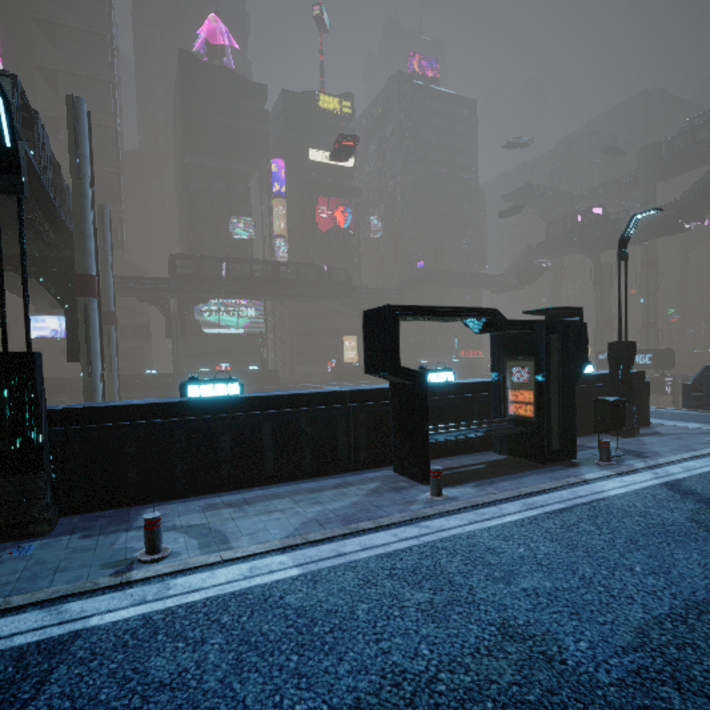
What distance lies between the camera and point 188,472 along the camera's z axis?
8.56m

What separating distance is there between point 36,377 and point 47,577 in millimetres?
3151

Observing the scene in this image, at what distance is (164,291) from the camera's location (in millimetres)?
47562

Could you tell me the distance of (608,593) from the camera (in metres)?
4.78

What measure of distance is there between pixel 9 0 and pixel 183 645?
79.6 m

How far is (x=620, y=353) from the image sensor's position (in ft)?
45.2

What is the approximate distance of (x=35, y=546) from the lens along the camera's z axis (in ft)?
20.6

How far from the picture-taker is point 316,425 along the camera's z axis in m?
9.87

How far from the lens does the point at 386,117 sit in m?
79.2

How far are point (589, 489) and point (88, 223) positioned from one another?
22120mm

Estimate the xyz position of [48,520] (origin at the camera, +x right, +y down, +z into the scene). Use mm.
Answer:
(-5065, 2728, 6722)

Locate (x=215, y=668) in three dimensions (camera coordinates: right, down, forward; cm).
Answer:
(-126, 282, 365)

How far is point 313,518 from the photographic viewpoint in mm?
7228

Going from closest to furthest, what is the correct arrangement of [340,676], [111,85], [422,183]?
[340,676]
[111,85]
[422,183]

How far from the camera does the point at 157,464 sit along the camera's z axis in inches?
327

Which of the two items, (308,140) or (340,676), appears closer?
(340,676)

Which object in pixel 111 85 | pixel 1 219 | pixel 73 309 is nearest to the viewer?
pixel 1 219

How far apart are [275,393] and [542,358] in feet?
21.1

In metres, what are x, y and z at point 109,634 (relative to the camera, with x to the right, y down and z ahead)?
(-2.52, 2.86, 4.13)

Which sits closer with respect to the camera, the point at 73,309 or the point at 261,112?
the point at 73,309

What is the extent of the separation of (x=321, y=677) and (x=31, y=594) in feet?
12.7

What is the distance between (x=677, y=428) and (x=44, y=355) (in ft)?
210
